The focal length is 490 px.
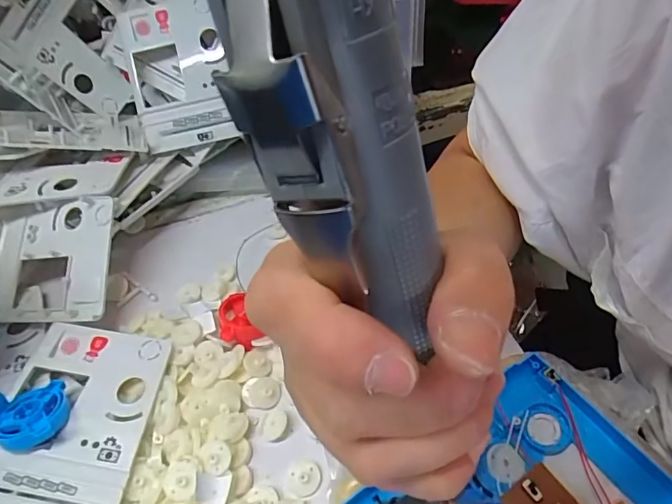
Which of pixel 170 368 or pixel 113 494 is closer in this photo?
pixel 113 494

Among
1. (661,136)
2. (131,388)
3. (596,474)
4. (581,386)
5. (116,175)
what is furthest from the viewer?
(116,175)

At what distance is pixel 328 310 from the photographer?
11.1cm

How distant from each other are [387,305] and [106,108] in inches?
21.95

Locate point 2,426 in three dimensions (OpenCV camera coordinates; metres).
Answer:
(-0.233, 0.122, 0.350)

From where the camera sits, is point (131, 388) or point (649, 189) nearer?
point (649, 189)

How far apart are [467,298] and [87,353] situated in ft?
1.214

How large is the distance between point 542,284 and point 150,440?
1.277ft

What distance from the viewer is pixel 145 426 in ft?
1.195

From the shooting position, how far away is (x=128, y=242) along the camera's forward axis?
52.8 cm

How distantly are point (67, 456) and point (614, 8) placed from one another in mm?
438

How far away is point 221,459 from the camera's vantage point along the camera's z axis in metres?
0.339

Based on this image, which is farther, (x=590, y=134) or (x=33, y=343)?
(x=33, y=343)

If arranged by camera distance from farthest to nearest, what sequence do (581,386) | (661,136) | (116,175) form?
(116,175)
(581,386)
(661,136)

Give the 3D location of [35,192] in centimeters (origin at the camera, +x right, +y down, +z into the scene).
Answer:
(-27.7, -5.5, 46.0)

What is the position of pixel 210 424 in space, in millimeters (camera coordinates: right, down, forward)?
(-91, 127, 359)

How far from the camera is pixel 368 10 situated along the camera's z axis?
3.62 inches

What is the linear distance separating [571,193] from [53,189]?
442 millimetres

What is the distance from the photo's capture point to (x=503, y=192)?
1.061ft

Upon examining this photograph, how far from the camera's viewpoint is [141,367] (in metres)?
0.389

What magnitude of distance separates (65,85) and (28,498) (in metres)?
0.437

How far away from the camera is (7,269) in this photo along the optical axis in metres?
0.457

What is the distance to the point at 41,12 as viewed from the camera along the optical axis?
1.773 feet
